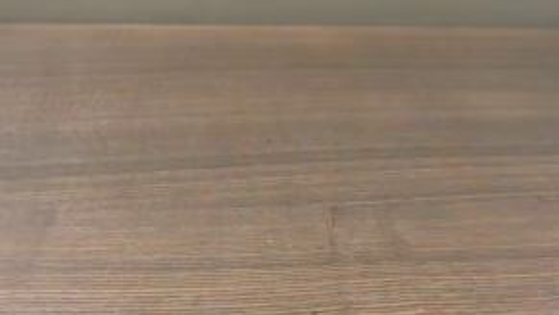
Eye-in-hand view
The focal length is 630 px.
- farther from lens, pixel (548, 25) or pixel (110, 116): pixel (548, 25)
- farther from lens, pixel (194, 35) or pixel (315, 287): pixel (194, 35)
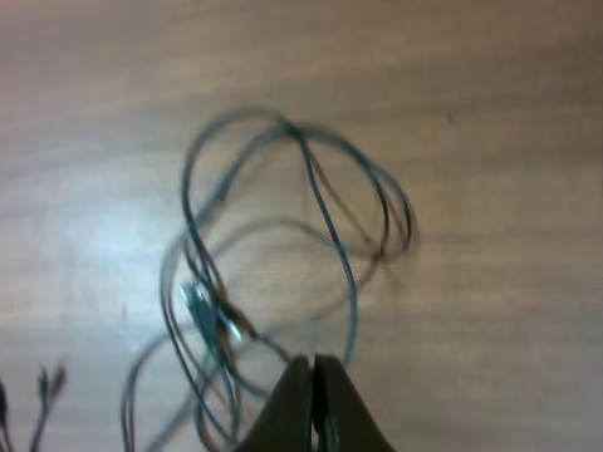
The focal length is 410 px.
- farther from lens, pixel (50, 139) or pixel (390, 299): pixel (50, 139)
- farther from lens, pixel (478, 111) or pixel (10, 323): pixel (10, 323)
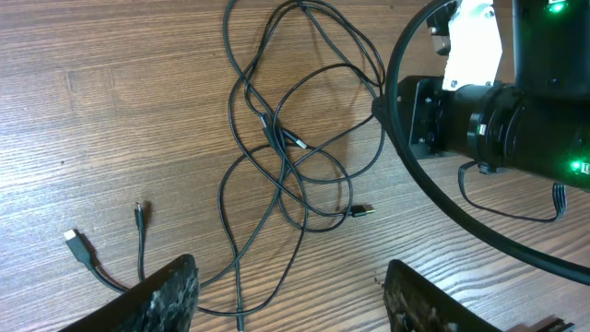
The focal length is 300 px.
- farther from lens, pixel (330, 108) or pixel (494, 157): pixel (330, 108)
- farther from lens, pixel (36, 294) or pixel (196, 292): pixel (36, 294)
